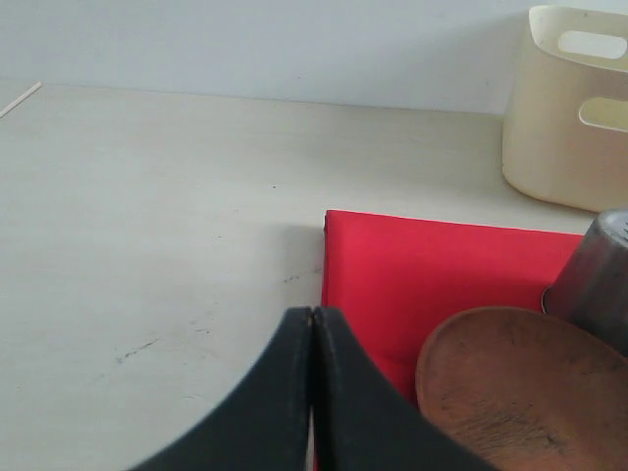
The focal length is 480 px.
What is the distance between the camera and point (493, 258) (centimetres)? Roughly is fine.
~39 centimetres
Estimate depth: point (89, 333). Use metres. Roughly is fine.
~0.33 metres
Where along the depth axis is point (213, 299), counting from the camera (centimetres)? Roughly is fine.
~36 centimetres
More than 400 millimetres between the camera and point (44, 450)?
no
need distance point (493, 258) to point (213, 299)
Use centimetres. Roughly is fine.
~23 centimetres
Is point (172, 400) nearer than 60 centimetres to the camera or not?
yes
